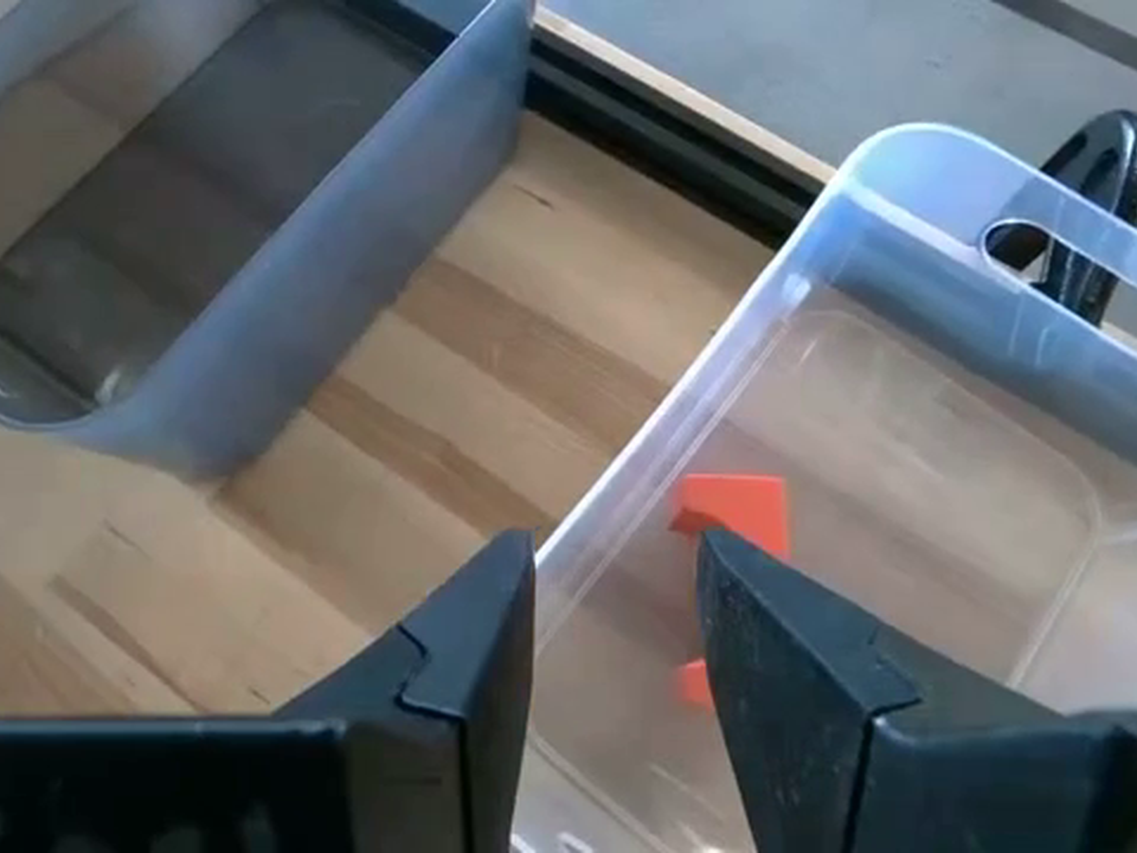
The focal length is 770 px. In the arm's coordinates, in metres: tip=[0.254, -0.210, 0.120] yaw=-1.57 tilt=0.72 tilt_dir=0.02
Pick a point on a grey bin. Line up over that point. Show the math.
Grey bin: at (121, 223)
Where the gripper would land: (592, 645)
Gap right in the image ≈ -0.166 m
Gap up in the image ≈ 0.143 m
Image right, in the arm's axes = (cos(yaw), sin(yaw)) = (cos(-1.57), sin(-1.57)) = (0.001, -1.000)
Image up, in the arm's axes = (-sin(yaw), cos(yaw)) = (1.000, 0.001)
Move = gap right * image right + gap up * image up = -0.166 * (0.001, -1.000) + 0.143 * (1.000, 0.001) = (0.143, 0.166) m
New position = tip + move = (0.254, -0.210) + (0.143, 0.166) = (0.397, -0.044) m
Distance to move = sqrt(0.143^2 + 0.166^2) = 0.219 m
Lined up to begin with (within 0.02 m)? 0.219 >= 0.02, so no
